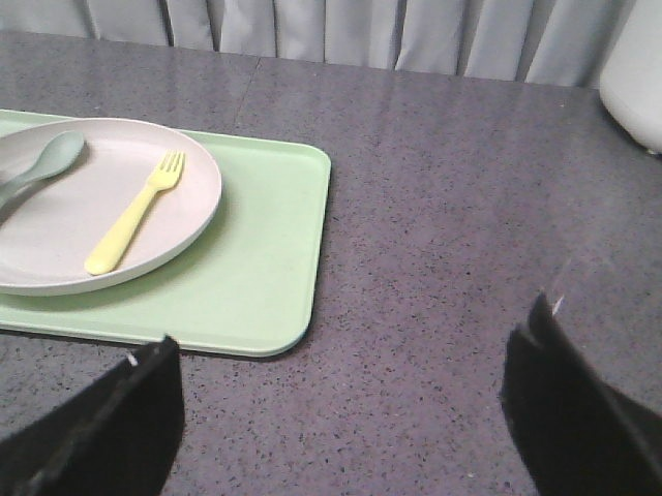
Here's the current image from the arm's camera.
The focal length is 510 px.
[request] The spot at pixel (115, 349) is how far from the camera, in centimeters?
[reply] Close to 33.7cm.
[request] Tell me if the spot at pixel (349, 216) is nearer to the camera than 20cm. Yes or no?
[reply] No.
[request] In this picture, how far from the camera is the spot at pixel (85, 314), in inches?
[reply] 13.9in, roughly.
